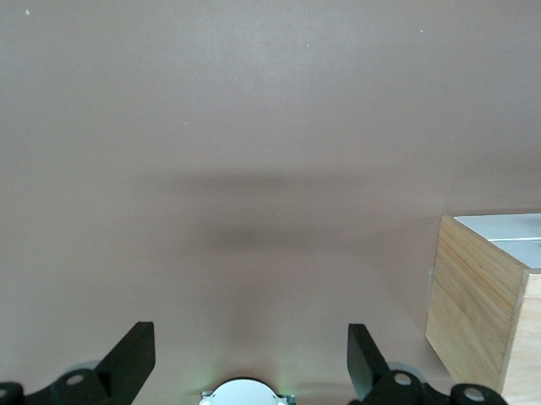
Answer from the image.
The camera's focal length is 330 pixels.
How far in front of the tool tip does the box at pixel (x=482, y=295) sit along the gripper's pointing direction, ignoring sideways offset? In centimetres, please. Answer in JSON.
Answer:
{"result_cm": 28.8}
